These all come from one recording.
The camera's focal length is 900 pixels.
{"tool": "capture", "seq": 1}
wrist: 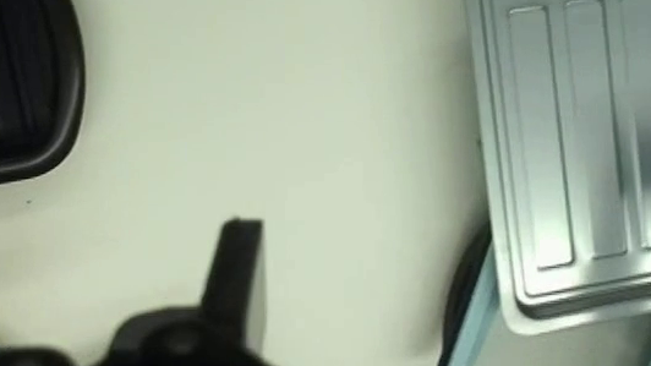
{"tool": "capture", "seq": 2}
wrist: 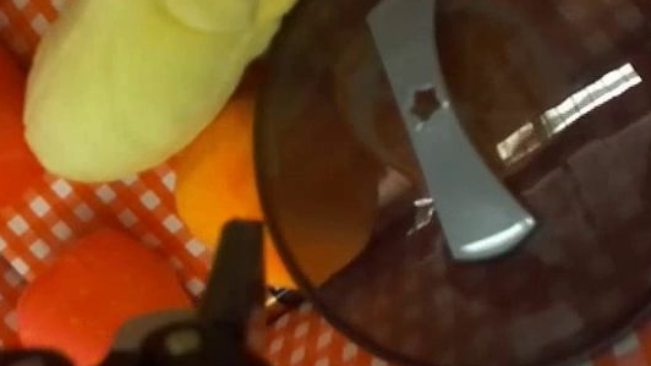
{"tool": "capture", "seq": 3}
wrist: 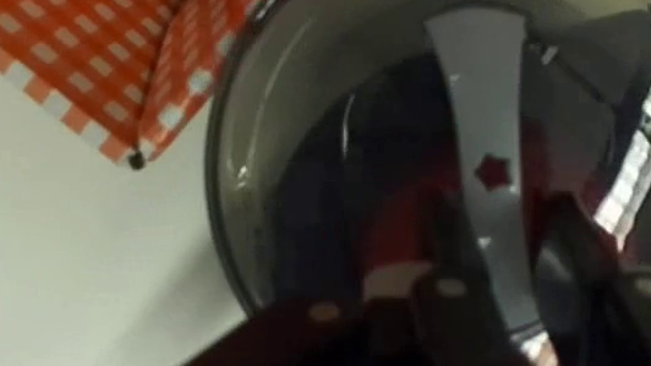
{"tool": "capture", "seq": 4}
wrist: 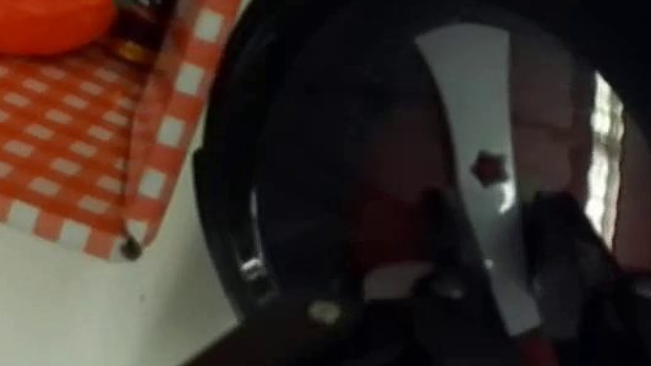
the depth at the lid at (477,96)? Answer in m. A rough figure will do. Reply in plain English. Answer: Looking through the camera, the lid at (477,96) is about 0.18 metres away.
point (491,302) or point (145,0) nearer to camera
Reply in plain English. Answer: Of the two, point (491,302) and point (145,0), the one nearest the camera is point (491,302).
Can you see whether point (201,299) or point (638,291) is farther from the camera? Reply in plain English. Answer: When point (201,299) and point (638,291) are compared by camera distance, the farther is point (201,299).
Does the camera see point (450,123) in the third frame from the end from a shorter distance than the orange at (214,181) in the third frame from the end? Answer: Yes.
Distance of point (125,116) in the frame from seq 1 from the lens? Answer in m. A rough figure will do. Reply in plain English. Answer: The z-distance from the camera to point (125,116) in the frame from seq 1 is 0.54 metres.
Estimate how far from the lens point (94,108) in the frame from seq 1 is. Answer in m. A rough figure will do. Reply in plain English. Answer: Point (94,108) in the frame from seq 1 appears at a camera distance of 0.53 metres.
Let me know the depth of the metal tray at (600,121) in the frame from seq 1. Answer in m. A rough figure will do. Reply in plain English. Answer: The metal tray at (600,121) in the frame from seq 1 appears at a camera distance of 0.53 metres.
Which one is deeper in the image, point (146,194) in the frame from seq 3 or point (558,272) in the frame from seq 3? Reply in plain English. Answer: Checking point (558,272) in the frame from seq 3 against point (146,194) in the frame from seq 3, the farther from the camera turns out to be point (146,194) in the frame from seq 3.
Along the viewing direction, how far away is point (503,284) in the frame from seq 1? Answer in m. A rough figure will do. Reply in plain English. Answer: The scene depth at point (503,284) in the frame from seq 1 is 0.53 metres.
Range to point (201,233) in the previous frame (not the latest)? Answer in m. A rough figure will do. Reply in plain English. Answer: Relative to the camera, point (201,233) in the previous frame (not the latest) sits at a depth of 0.31 metres.
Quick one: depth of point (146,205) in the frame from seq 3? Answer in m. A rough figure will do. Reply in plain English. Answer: Looking through the camera, point (146,205) in the frame from seq 3 is about 0.30 metres away.
